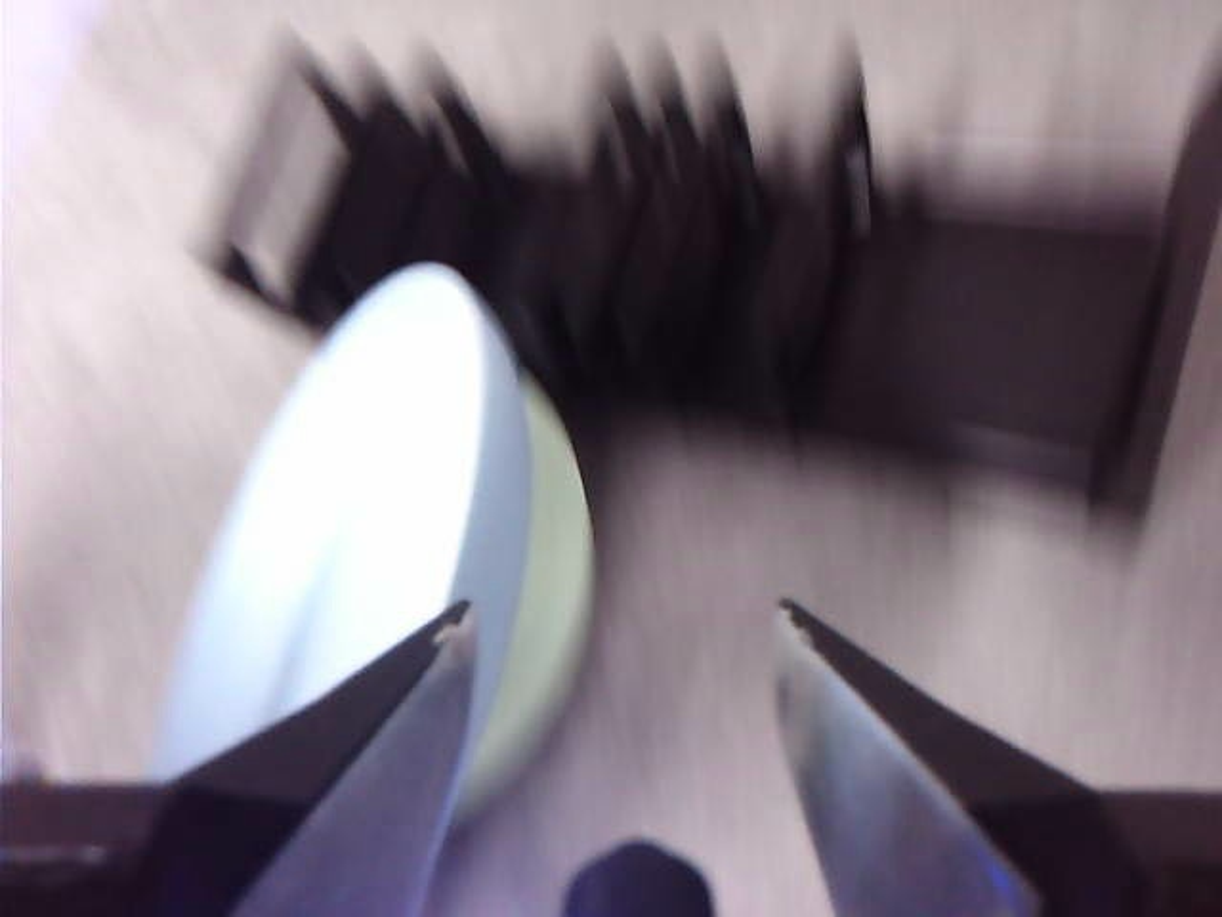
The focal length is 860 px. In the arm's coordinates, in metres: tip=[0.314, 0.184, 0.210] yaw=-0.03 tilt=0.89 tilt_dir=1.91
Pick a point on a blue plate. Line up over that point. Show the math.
Blue plate: at (365, 575)
Where the gripper would land: (856, 759)
Offset right in the image ≈ -0.134 m
Offset up in the image ≈ 0.050 m
Image right, in the arm's axes = (cos(yaw), sin(yaw)) = (cos(-0.03), sin(-0.03)) = (1.000, -0.030)
Image up, in the arm's axes = (-sin(yaw), cos(yaw)) = (0.030, 1.000)
Move = offset right × image right + offset up × image up = -0.134 × (1.000, -0.030) + 0.050 × (0.030, 1.000) = (-0.133, 0.054) m
Target = tip + move = (0.314, 0.184) + (-0.133, 0.054) = (0.181, 0.238) m
Distance to move = √((-0.133)² + 0.054²) = 0.144 m
Lined up before the move (within 0.02 m)? 0.144 ≥ 0.02, so no
